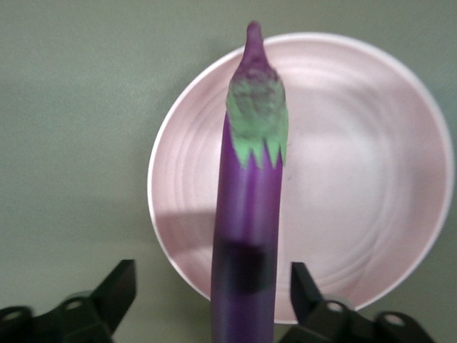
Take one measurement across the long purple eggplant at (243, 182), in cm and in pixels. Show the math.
Actual size ~ 3.4 cm
Edge pixels: (219, 181), (280, 185)
Size in pixels = sqrt((280 - 219)**2 + (185 - 181)**2) = 61 px
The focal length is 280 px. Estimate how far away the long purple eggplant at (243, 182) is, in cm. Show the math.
Distance from the camera = focal length * actual size / size in pixels = 280 * 3.4 / 61 = 15.6 cm
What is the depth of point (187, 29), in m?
0.19
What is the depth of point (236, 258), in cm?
14.9
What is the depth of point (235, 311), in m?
0.15
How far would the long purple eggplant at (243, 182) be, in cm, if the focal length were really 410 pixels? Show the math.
Distance from the camera = focal length * actual size / size in pixels = 410 * 3.4 / 61 = 22.9 cm
